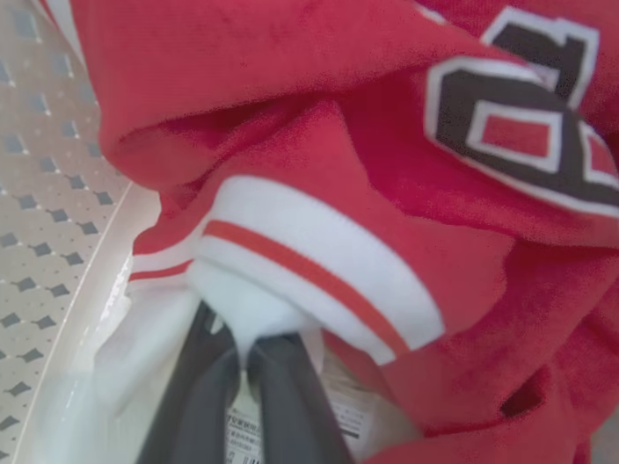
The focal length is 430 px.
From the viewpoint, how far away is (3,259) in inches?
4.97

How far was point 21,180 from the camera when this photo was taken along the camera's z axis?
121mm

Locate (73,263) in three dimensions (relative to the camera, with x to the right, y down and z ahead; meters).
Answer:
(-0.092, 0.012, 0.158)

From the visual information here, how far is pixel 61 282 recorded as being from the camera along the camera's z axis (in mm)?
155

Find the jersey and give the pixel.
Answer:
(262, 58)

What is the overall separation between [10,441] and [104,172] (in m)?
0.114

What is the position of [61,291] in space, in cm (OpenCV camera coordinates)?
(-9.7, 2.3, 15.7)

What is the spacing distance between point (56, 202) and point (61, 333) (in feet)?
0.192

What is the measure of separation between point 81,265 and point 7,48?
0.088 m

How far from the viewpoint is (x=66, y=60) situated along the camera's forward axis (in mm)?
117

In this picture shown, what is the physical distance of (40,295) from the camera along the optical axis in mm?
148

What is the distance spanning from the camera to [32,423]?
0.521 ft

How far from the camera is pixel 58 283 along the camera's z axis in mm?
155

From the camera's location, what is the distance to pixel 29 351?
15.1cm
